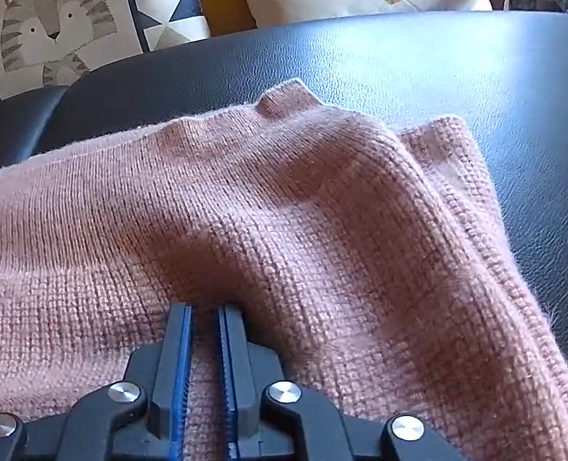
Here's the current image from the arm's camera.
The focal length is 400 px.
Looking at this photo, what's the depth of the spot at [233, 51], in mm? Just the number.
306
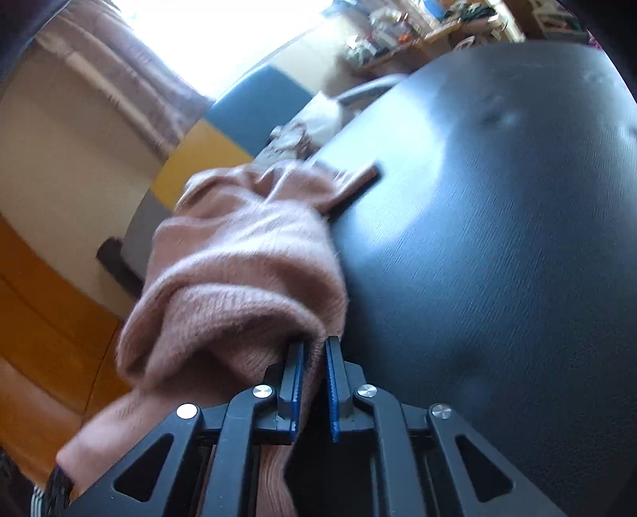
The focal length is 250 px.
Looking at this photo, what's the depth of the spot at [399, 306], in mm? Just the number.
150
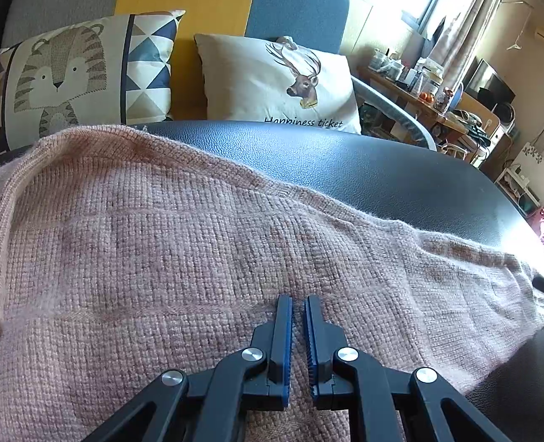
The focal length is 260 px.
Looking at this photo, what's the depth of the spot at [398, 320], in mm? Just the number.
128
